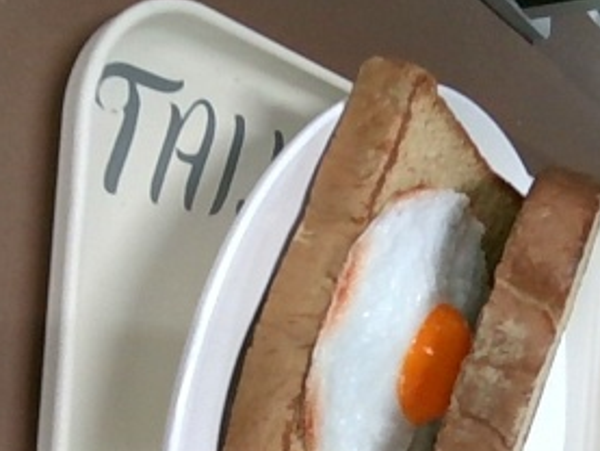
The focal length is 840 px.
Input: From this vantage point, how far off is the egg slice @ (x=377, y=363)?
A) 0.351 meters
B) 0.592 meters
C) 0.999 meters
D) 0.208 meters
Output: D) 0.208 meters
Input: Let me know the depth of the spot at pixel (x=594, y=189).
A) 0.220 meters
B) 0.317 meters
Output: A) 0.220 meters
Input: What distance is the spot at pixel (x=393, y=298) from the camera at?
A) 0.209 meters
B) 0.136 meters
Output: A) 0.209 meters
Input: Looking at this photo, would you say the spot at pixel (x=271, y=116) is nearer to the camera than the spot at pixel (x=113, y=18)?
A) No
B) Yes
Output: A) No
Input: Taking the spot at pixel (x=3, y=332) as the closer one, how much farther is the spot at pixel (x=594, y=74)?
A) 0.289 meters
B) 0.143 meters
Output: A) 0.289 meters
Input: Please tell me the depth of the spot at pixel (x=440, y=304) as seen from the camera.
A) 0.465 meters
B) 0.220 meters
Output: B) 0.220 meters
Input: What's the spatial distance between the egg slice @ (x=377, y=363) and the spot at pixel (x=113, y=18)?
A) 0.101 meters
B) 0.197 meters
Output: A) 0.101 meters
